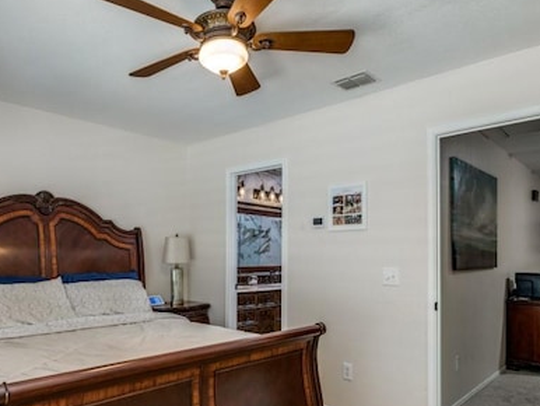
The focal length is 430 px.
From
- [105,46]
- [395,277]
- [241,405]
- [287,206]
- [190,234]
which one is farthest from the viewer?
[190,234]

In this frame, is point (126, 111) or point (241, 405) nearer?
point (241, 405)

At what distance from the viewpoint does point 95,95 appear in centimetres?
336

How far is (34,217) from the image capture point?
11.2 ft

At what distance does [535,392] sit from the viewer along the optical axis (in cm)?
432

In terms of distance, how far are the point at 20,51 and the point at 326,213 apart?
2525mm

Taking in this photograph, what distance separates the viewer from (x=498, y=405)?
3906 millimetres

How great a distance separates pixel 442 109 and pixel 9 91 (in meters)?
3.18

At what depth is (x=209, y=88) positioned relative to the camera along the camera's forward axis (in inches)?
130

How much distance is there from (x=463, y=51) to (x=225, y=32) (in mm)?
1646

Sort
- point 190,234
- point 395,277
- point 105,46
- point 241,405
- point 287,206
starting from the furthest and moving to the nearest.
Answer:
point 190,234, point 287,206, point 395,277, point 105,46, point 241,405

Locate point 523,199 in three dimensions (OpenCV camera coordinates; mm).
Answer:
(3103, -5, 5886)

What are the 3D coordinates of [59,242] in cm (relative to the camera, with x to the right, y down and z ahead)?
(-183, 34, 353)

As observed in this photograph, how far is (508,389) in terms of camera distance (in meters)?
4.39

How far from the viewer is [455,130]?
10.3ft

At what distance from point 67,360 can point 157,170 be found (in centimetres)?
288

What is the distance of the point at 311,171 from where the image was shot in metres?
3.88

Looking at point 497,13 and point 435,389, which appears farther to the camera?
point 435,389

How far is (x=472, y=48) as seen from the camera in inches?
113

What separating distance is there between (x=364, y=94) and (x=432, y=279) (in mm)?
1480

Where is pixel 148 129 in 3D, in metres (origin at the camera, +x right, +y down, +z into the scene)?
(-1.23, -0.73, 4.32)

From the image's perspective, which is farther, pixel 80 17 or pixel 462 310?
pixel 462 310

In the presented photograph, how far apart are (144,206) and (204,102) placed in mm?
1442
